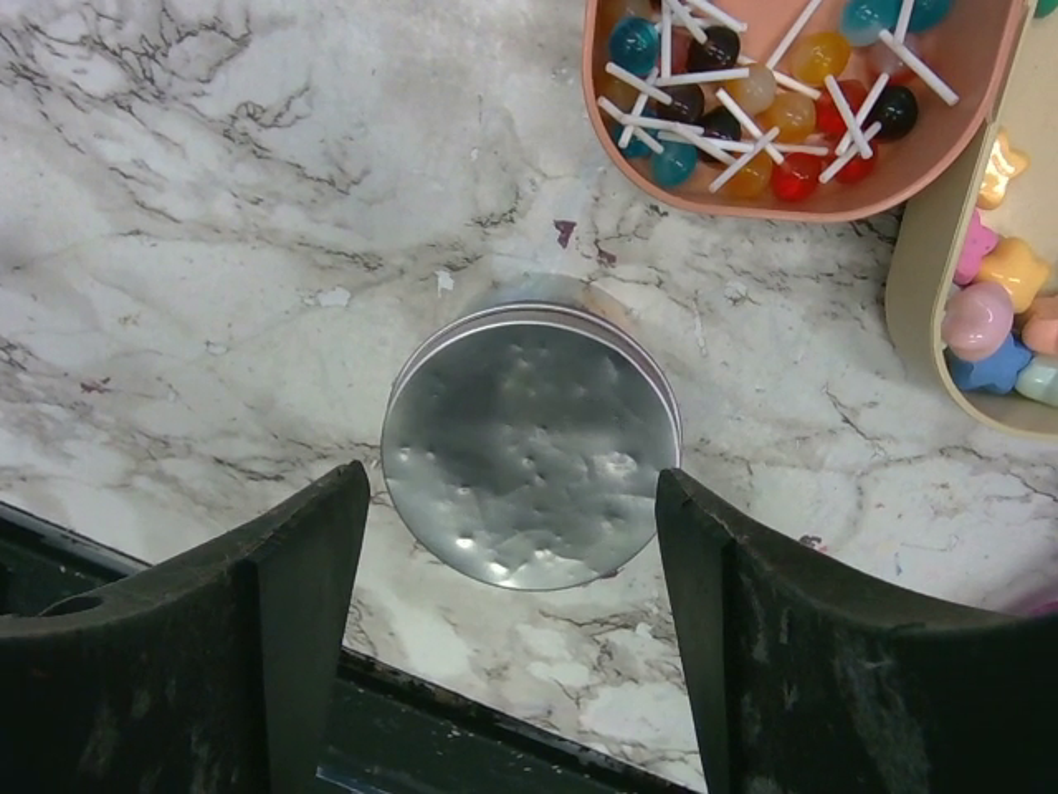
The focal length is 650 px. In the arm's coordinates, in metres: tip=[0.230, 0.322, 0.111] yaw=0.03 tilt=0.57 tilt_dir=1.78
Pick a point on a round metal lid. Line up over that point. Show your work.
Round metal lid: pixel (531, 439)
Spot straight below the gripper: (525, 440)
Offset right in the picture ~ 0.002 m
Offset up in the picture ~ 0.000 m
Picture right, in the arm's axes = (cos(yaw), sin(yaw)) = (cos(0.03), sin(0.03)) = (1.000, 0.030)
Picture up, in the arm's axes = (-sin(yaw), cos(yaw)) = (-0.030, 1.000)
Move = offset right * picture right + offset up * picture up = 0.002 * (1.000, 0.030) + 0.000 * (-0.030, 1.000) = (0.002, 0.000) m
Target = tip + move = (0.230, 0.322) + (0.002, 0.000) = (0.232, 0.322) m
Length of the move = sqrt(0.002**2 + 0.000**2) = 0.002 m
Already lined up (within 0.02 m)? 0.002 < 0.02, so yes
